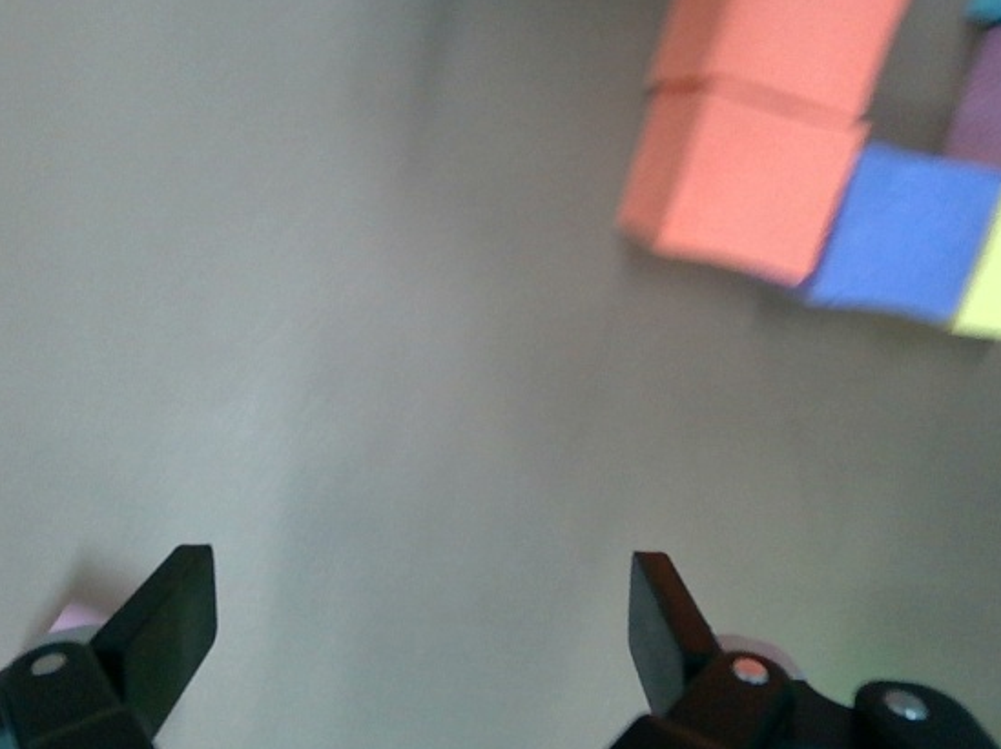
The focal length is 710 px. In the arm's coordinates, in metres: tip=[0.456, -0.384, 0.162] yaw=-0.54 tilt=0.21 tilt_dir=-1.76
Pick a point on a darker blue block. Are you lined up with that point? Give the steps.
Darker blue block: at (901, 232)
Spot straight below the gripper: (418, 355)
Offset right in the picture ≈ 0.184 m
Offset up in the picture ≈ 0.060 m
Picture right, in the arm's axes = (cos(yaw), sin(yaw)) = (cos(-0.54), sin(-0.54)) = (0.858, -0.514)
Picture up, in the arm's axes = (-sin(yaw), cos(yaw)) = (0.514, 0.858)
Move = offset right * picture right + offset up * picture up = 0.184 * (0.858, -0.514) + 0.060 * (0.514, 0.858) = (0.189, -0.043) m
New position = tip + move = (0.456, -0.384) + (0.189, -0.043) = (0.645, -0.427) m
Distance to move = sqrt(0.189^2 + (-0.043)^2) = 0.194 m
Lined up (within 0.02 m)? 0.194 >= 0.02, so no
